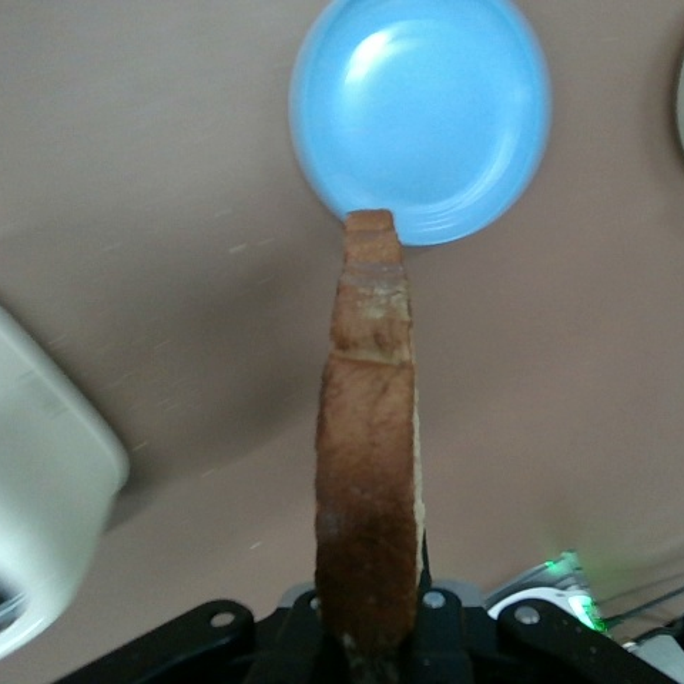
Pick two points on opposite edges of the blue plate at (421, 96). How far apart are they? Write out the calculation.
Actual size ≈ 20.4 cm
Edges: (291, 122), (547, 122)
Apparent size = 547 − 291 = 256 px
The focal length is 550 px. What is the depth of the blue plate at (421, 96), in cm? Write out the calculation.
Depth = focal length × actual size ÷ apparent size = 550 × 20.4 ÷ 256 = 43.8 cm
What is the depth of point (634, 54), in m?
0.471
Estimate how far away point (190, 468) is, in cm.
50.5
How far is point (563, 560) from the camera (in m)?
0.693
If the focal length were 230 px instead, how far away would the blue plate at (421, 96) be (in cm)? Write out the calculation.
Depth = focal length × actual size ÷ apparent size = 230 × 20.4 ÷ 256 = 18.3 cm
